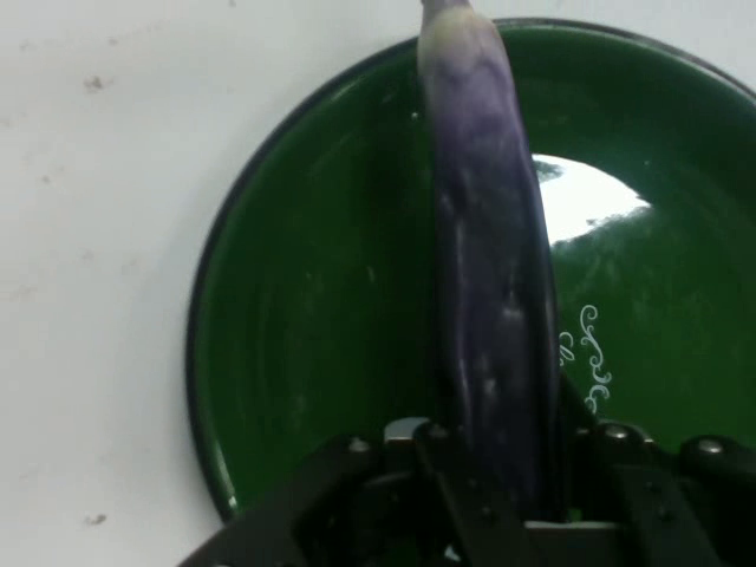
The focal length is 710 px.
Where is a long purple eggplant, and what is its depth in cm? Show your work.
Position in the image: (487, 261)
Opposite edges: (439, 259), (549, 249)
Size in the image = √((549 − 439)² + (259 − 249)²) = 110 px
Real size ≈ 2.5 cm
Distance = focal length × real size ÷ size in the image = 710 × 2.5 ÷ 110 = 16.1 cm
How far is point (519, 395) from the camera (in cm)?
15.6
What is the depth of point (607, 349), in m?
0.26
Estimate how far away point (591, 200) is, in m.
0.27
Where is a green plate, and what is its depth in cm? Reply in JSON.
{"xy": [297, 354], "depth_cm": 25.4}
